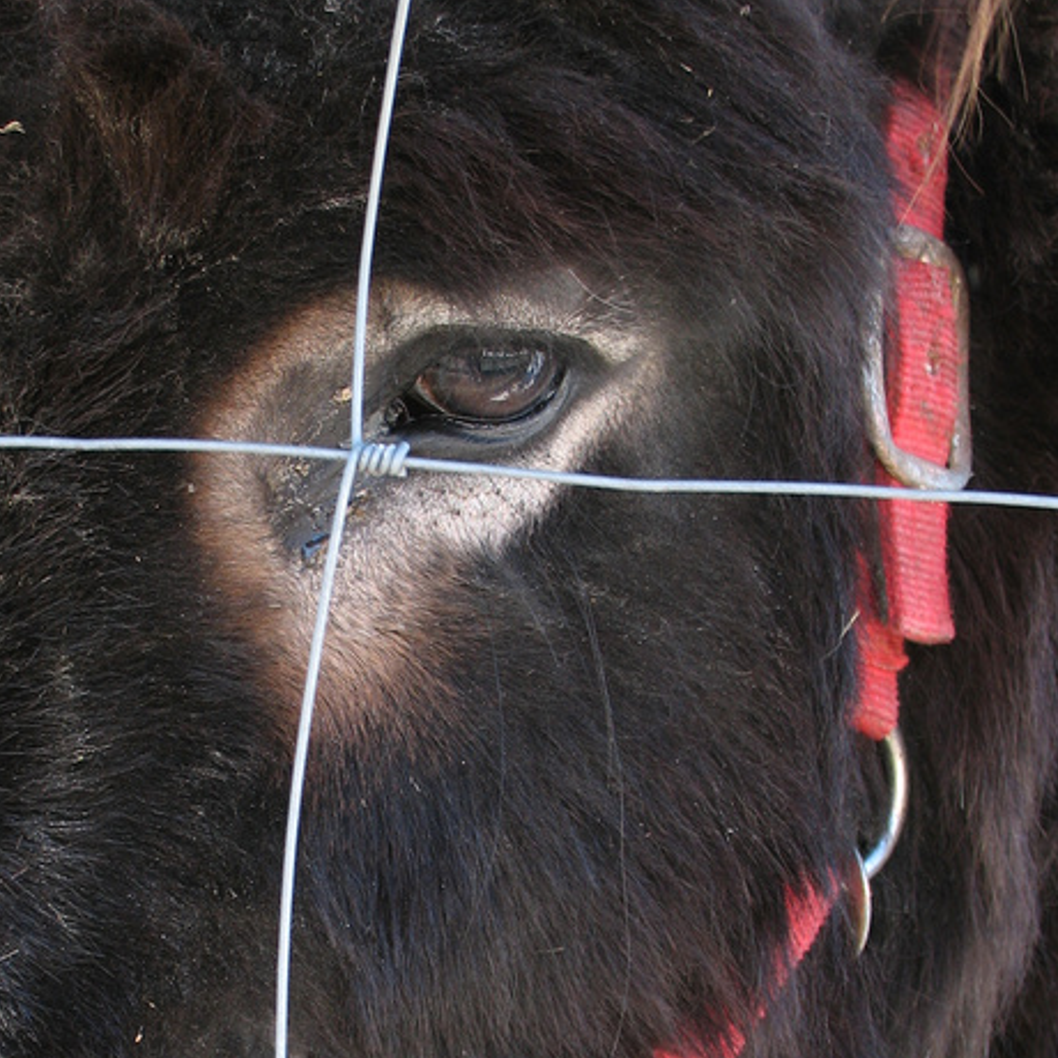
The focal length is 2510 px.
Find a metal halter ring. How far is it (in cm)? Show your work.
Location: (882, 842)
Opposite edges: (856, 951), (898, 732)
Span in pixels = sqrt((898 - 856)^2 + (951 - 732)^2) = 223 px
Real span: about 4.8 cm
Distance = focal length * real span / span in pixels = 2510 * 4.8 / 223 = 54.0 cm
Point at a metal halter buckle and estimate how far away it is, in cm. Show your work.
Location: (879, 378)
Opposite edges: (918, 491), (923, 231)
Span in pixels = sqrt((923 - 918)^2 + (491 - 231)^2) = 260 px
Real span: about 5.4 cm
Distance = focal length * real span / span in pixels = 2510 * 5.4 / 260 = 52.1 cm
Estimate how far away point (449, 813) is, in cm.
49.0
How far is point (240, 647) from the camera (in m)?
0.485
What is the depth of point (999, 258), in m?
0.559
